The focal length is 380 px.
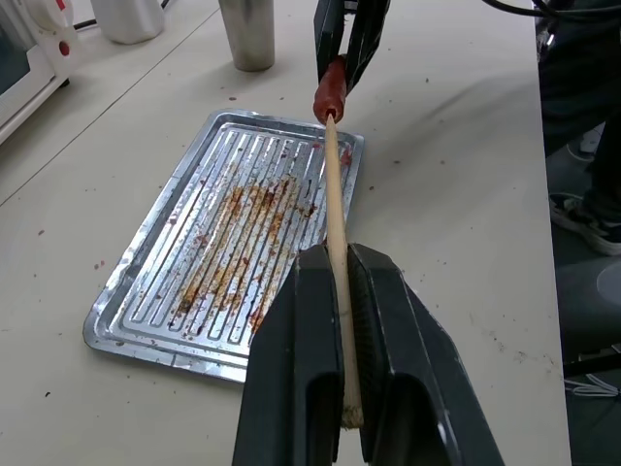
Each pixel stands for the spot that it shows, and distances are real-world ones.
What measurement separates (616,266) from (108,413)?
48.6 cm

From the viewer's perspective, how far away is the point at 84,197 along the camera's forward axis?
0.310 meters

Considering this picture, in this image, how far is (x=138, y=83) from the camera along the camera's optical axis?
16.56 inches

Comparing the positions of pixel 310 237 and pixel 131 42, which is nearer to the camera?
pixel 310 237

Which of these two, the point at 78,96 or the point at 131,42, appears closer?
the point at 78,96

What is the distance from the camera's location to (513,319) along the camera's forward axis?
0.727 feet

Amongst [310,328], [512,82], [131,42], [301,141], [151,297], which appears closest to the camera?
[310,328]

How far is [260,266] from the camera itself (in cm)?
25.4

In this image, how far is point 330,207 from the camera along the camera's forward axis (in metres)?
0.112

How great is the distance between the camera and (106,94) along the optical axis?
0.406 m

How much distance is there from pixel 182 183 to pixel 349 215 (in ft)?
0.439

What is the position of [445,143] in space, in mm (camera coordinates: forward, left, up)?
(331, -119, 82)

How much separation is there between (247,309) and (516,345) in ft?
0.510

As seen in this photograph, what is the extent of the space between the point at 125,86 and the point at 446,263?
1.242 feet

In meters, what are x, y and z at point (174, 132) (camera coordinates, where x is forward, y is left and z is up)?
(0.360, 0.126, 0.099)

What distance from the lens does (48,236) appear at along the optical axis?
11.23 inches

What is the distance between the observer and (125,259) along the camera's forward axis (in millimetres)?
256

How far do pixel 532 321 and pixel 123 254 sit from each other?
0.260m

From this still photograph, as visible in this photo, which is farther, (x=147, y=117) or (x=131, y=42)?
(x=131, y=42)

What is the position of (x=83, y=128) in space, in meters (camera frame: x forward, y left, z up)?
(0.370, 0.218, 0.106)

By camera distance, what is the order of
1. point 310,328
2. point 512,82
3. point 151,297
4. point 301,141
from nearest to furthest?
point 310,328 → point 151,297 → point 301,141 → point 512,82

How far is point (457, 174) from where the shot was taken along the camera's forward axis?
30.6 centimetres

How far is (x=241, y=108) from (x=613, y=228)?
1138mm
